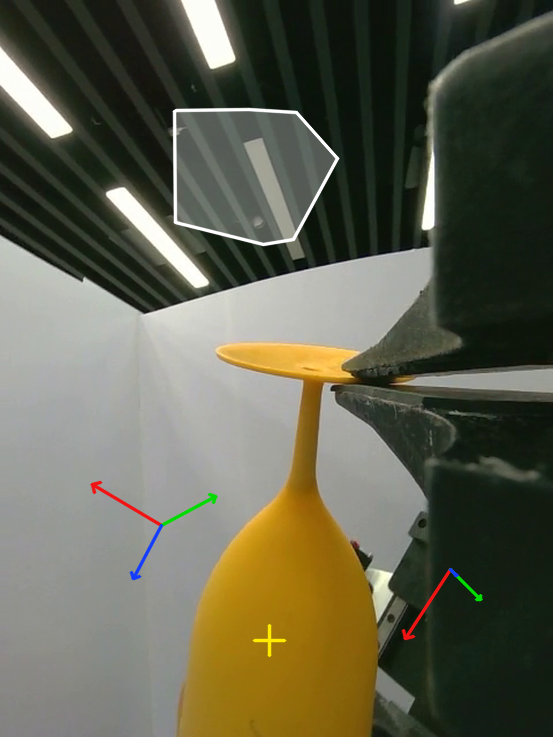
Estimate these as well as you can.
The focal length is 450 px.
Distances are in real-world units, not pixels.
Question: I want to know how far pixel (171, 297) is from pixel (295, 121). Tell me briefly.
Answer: The distance from pixel (171, 297) to pixel (295, 121) is 1.74 meters.

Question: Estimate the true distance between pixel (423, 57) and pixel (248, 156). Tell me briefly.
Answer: As the crow flies, pixel (423, 57) to pixel (248, 156) is 0.91 meters.

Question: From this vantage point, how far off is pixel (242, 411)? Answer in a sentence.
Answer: Seen from the camera, pixel (242, 411) lies at a depth of 0.96 meters.

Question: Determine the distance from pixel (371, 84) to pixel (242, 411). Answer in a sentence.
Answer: The real-world distance between pixel (371, 84) and pixel (242, 411) is approximately 1.87 meters.

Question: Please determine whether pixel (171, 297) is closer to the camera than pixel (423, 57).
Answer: No.

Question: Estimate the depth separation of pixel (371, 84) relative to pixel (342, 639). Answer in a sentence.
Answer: Measured from the camera, pixel (371, 84) sits behind pixel (342, 639) by 1.92 meters.

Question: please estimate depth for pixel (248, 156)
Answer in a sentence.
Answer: The distance from the camera to pixel (248, 156) comes out to 2.30 meters.

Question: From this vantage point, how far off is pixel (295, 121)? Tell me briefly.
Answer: The picture puts pixel (295, 121) at a depth of 2.15 meters.

